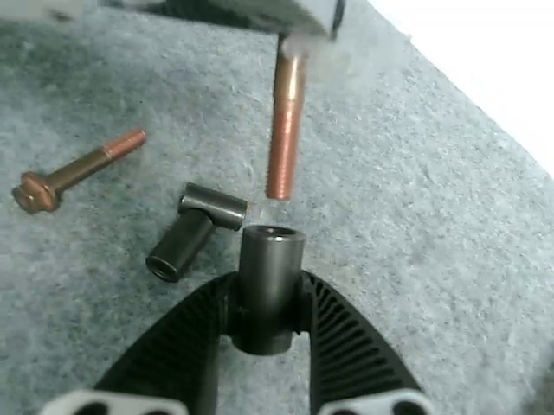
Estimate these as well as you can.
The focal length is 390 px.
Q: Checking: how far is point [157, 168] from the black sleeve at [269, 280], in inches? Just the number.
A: 5.0
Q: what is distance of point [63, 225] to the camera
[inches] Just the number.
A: 7.0
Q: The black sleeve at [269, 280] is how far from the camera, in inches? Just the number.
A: 4.5
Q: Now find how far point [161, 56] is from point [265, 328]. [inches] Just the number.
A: 8.6
